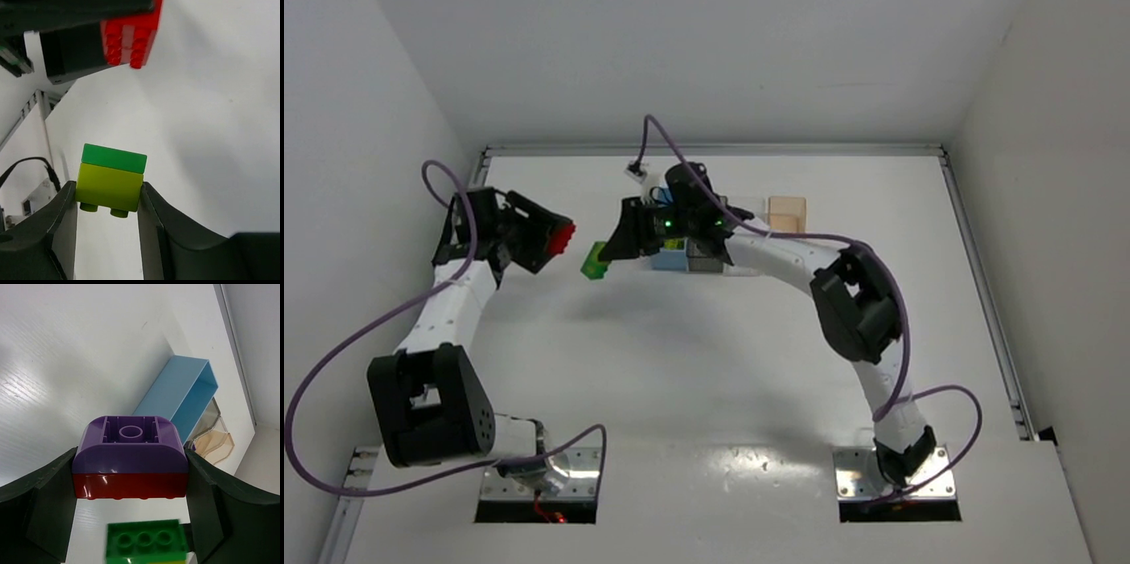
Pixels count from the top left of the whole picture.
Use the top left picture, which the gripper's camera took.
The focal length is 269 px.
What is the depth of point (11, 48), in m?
0.150
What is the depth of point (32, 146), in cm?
59.6
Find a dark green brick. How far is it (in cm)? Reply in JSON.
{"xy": [114, 157], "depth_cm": 13.1}
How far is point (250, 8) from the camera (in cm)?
29.4
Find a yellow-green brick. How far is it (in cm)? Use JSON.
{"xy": [109, 186], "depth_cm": 13.0}
